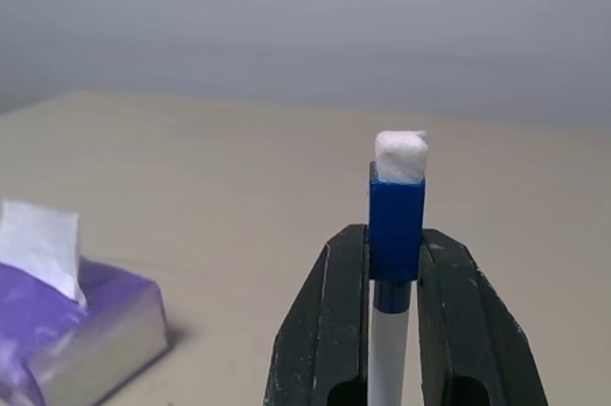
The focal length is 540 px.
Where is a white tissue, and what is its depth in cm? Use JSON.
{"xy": [36, 243], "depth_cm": 36.7}
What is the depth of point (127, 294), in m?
0.362
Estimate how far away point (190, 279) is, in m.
0.491
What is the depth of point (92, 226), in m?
0.586
